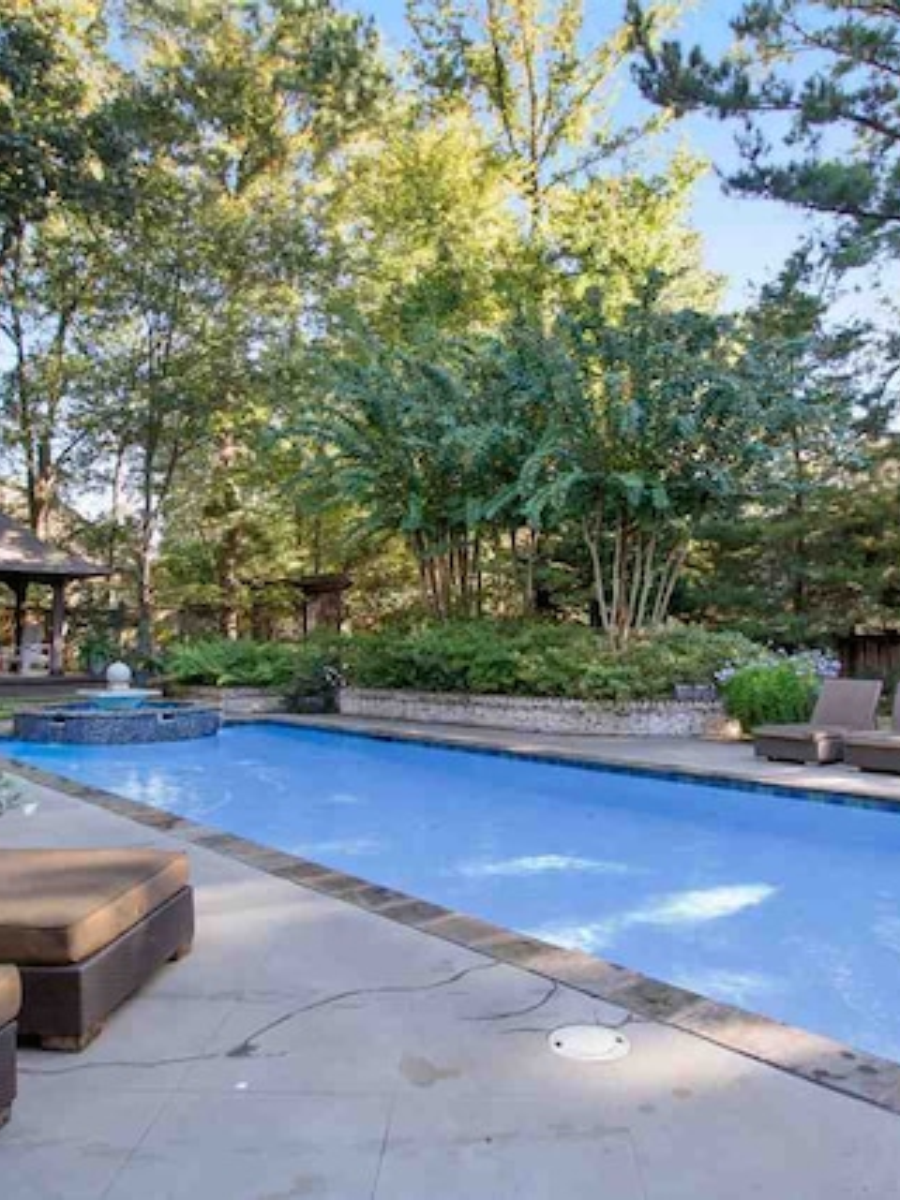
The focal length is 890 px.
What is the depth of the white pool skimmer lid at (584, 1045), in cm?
289.5
